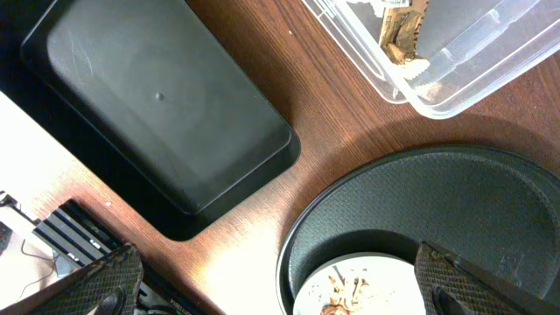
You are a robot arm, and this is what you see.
Relative to the camera, pixel (76, 199) sits at a depth of 13.8 inches.
The distance from the camera to pixel (457, 169) comes out to 12.1 inches.
Between pixel (330, 169) and pixel (390, 80), the one closer to the camera is pixel (390, 80).
